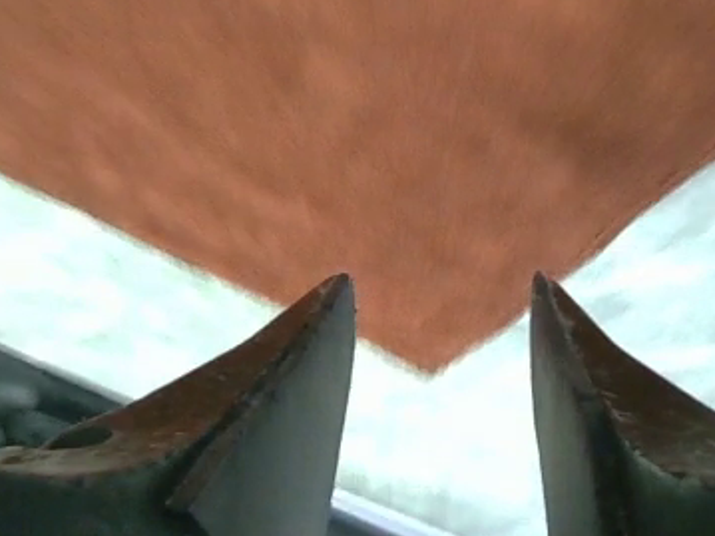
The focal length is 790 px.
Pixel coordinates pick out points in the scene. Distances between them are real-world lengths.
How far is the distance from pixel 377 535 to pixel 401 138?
210 millimetres

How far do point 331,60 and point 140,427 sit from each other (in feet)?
0.469

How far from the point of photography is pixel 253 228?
0.822 ft

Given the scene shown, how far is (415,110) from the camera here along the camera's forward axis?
214 mm

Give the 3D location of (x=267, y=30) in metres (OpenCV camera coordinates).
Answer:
(-0.023, -0.062, 0.203)

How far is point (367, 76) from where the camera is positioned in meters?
0.209

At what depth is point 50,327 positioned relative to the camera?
0.958ft

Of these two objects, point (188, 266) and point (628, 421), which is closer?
point (628, 421)

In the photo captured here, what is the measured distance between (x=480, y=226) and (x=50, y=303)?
15.0cm

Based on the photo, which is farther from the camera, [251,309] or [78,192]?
[251,309]

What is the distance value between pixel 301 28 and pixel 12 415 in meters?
0.200

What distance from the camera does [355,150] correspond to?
0.226 m

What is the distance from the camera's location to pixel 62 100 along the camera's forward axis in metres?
0.225

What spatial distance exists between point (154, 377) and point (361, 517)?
117mm

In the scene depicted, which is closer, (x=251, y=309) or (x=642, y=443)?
(x=642, y=443)

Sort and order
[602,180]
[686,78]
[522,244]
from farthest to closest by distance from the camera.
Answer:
1. [522,244]
2. [602,180]
3. [686,78]

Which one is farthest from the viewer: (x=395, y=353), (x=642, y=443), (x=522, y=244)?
(x=395, y=353)

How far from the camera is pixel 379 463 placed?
0.333 metres

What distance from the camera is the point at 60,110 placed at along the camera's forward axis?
0.748 feet

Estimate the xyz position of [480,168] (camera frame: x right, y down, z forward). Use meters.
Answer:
(0.036, -0.029, 0.225)

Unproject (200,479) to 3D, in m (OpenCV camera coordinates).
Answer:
(-0.013, 0.018, 0.072)

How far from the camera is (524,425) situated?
0.307 metres

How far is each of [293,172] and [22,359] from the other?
0.139m
